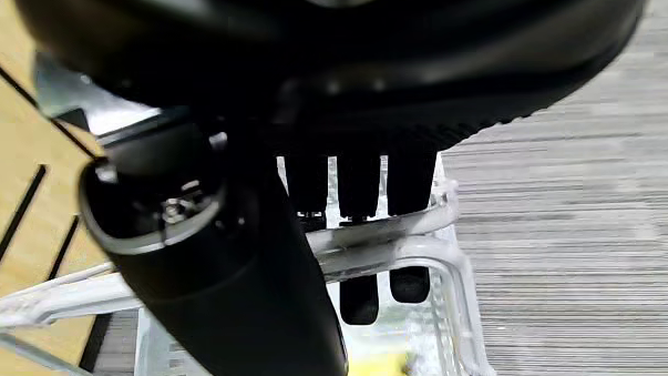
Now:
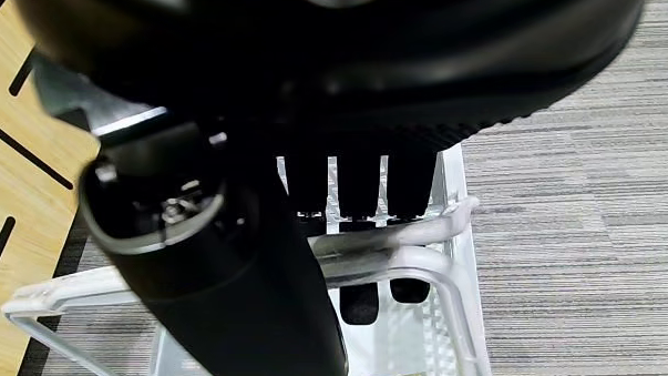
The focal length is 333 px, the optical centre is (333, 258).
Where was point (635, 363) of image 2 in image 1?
out of view
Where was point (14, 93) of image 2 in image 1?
hidden
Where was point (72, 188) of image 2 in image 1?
hidden
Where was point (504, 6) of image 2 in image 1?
on the gripper
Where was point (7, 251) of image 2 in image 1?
[71, 245]
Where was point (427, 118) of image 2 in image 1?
on the gripper
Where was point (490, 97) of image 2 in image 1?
on the gripper
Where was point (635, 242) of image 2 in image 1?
out of view
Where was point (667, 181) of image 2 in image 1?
out of view
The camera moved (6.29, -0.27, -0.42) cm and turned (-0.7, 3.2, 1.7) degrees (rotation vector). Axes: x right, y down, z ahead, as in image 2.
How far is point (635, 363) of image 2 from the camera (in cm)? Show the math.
Same point in image 1: out of view, so can't triangulate
Estimated depth ≈ 54.2 cm
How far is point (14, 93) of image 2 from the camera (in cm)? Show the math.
Same point in image 1: hidden, so can't triangulate
Estimated depth ≈ 61.1 cm
